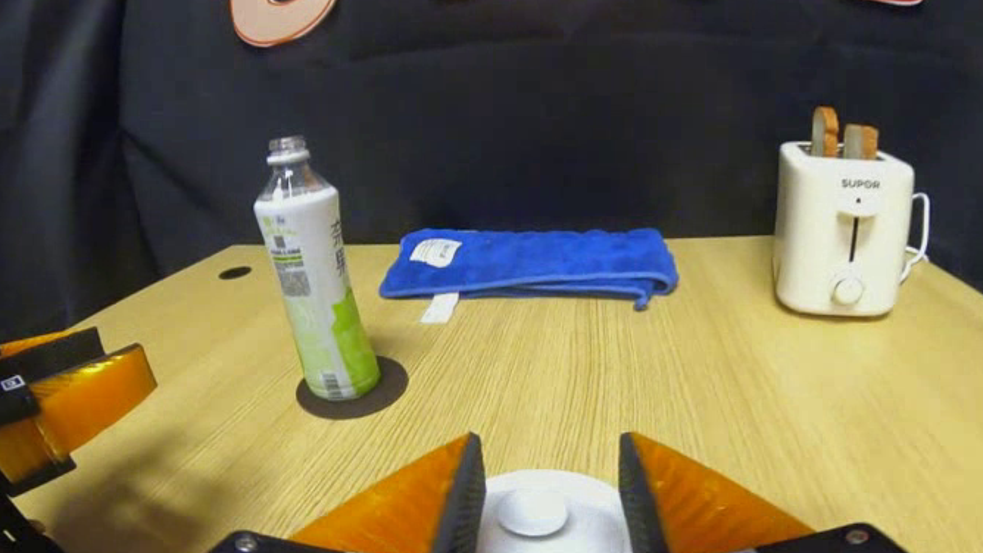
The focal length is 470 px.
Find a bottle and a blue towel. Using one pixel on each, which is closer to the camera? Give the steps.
Bottle: pixel (300, 227), depth ≈ 26.9 cm
Blue towel: pixel (452, 261), depth ≈ 58.3 cm
Comparison: 26.9 < 58.3
Answer: bottle
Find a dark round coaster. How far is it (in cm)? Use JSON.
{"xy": [353, 408], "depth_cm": 31.0}
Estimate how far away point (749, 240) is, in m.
0.629
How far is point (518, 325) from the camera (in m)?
0.440
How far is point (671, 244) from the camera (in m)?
0.645
